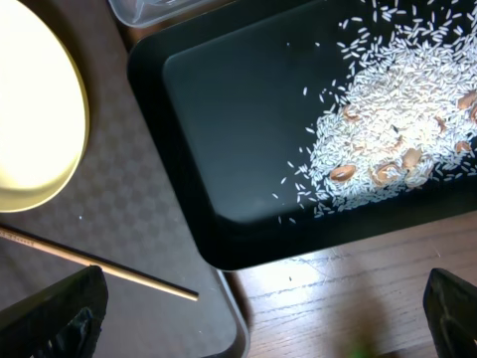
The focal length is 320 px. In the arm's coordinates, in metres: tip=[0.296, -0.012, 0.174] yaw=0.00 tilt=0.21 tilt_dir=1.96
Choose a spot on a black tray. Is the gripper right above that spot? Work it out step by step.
Black tray: pixel (221, 71)
Where the gripper would land: (280, 168)
Gap right in the picture ≈ -0.048 m
Gap up in the picture ≈ 0.079 m
Picture right, in the arm's axes = (cos(yaw), sin(yaw)) = (cos(0.00), sin(0.00)) = (1.000, 0.000)
Picture up, in the arm's axes = (-sin(yaw), cos(yaw)) = (0.000, 1.000)
Move = gap right × picture right + gap up × picture up = -0.048 × (1.000, 0.000) + 0.079 × (0.000, 1.000) = (-0.048, 0.079) m
Target = tip + move = (0.296, -0.012) + (-0.048, 0.079) = (0.248, 0.067) m
Distance to move = √((-0.048)² + 0.079²) = 0.092 m
Lined up (within 0.02 m)? 0.092 ≥ 0.02, so no
